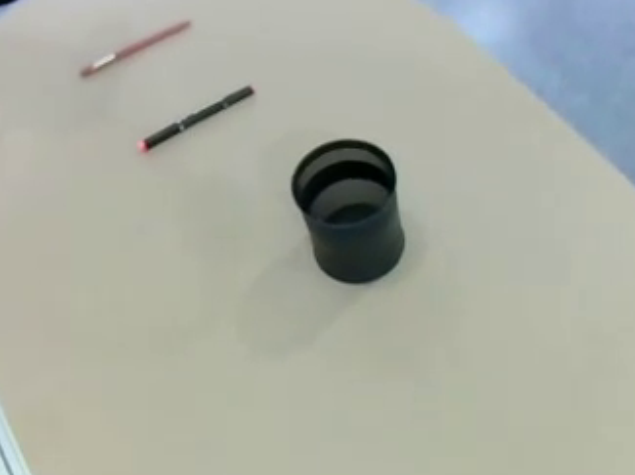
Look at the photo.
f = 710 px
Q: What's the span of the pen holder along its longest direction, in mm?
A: 120
